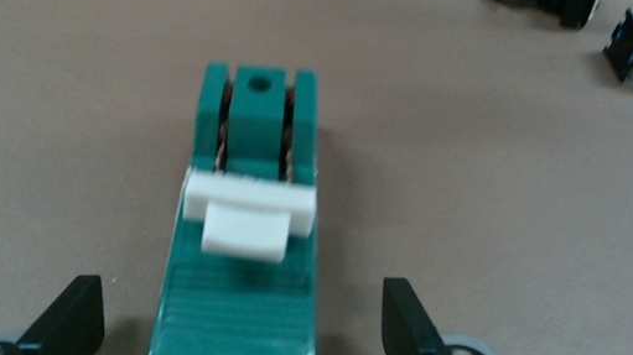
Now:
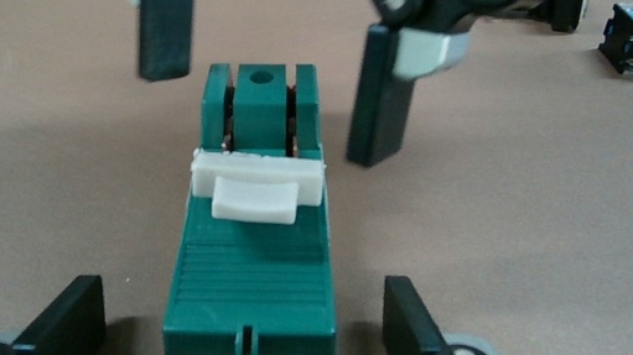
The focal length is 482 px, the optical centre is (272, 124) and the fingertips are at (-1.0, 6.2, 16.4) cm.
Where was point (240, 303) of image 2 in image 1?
[224, 333]
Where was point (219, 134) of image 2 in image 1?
[213, 141]
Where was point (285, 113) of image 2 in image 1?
[281, 122]
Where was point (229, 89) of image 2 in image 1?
[227, 88]
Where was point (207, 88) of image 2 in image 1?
[202, 92]
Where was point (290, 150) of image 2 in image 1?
[284, 169]
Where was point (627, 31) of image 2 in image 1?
out of view
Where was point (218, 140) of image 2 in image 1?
[212, 148]
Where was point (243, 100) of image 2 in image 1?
[239, 111]
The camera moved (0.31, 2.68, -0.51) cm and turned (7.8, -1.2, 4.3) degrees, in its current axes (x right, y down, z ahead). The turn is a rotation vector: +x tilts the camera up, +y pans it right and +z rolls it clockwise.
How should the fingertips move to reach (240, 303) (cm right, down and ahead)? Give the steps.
In image 1: (224, 333)
Lens distortion: small
Corrected for the turn = (224, 333) rotated by (-7.8, 1.2, -4.3) degrees = (251, 419)
Shift in y = 419 - 303 = 116 px
Pixels from centre = 419 - 124 = 295 px
Depth = (focal length * move down - pixels from centre * move ahead) / shift = (482 * 2.68 - 295 * (-0.51)) / 116 = (1291.76 - (-150.45)) / 116 = 1442.21 / 116 = 12.4 cm
Right of the camera = (x - centre x) * depth / focal length = (240 - 272) * 12.4 / 482 = -0.8 cm
Down from the camera = (y - centre y) * depth / focal length = (303 - 124) * 12.4 / 482 = 4.6 cm
From the fingertips = (right, down, depth) - fingertips = (-0.8, 4.6, 12.4) - (-1.0, 6.2, 16.4) = (0.2, -1.6, -4.0) cm
Is that point where the fingertips would close? no
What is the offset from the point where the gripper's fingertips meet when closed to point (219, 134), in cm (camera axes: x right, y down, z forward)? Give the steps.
In image 1: (213, 141)
Lens distortion: small
Corrected for the turn = (213, 141) rotated by (-7.8, 1.2, -4.3) degrees = (226, 211)
Shift in y = 211 - 134 = 77 px
Pixels from centre = 211 - 124 = 87 px
Depth = (focal length * move down - pixels from centre * move ahead) / shift = (482 * 2.68 - 87 * (-0.51)) / 77 = (1291.76 - (-44.37)) / 77 = 1336.13 / 77 = 17.4 cm
Right of the camera = (x - centre x) * depth / focal length = (219 - 272) * 17.4 / 482 = -1.9 cm
Down from the camera = (y - centre y) * depth / focal length = (134 - 124) * 17.4 / 482 = 0.4 cm
From the fingertips = (right, down, depth) - fingertips = (-1.9, 0.4, 17.4) - (-1.0, 6.2, 16.4) = (-0.9, -5.8, 1.0) cm
Is that point where the fingertips would close? no
